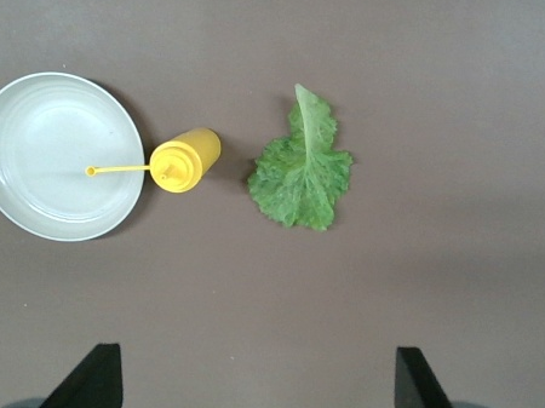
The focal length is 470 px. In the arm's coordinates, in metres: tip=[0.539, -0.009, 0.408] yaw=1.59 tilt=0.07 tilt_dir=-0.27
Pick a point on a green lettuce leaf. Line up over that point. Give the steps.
Green lettuce leaf: pixel (297, 184)
Going straight down, the gripper lands at: (287, 177)
Gap right in the picture: about 0.011 m
Gap up in the picture: about -0.009 m
Picture right, in the arm's axes = (cos(yaw), sin(yaw)) = (cos(1.59), sin(1.59)) = (-0.019, 1.000)
Picture up, in the arm's axes = (-sin(yaw), cos(yaw)) = (-1.000, -0.019)
Move = gap right * picture right + gap up * picture up = 0.011 * (-0.019, 1.000) + (-0.009) * (-1.000, -0.019) = (0.009, 0.011) m
New position = tip + move = (0.539, -0.009) + (0.009, 0.011) = (0.548, 0.002) m
Distance to move = sqrt(0.009^2 + 0.011^2) = 0.014 m
Already lined up (within 0.02 m)? 0.014 < 0.02, so yes
